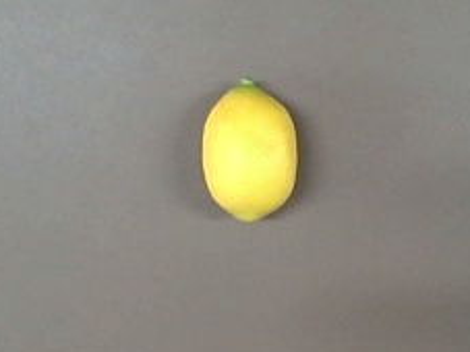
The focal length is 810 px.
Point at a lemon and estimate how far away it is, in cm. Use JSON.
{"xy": [249, 141], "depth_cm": 50.7}
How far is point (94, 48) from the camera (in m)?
0.555
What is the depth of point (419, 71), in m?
0.557
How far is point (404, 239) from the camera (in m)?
0.573
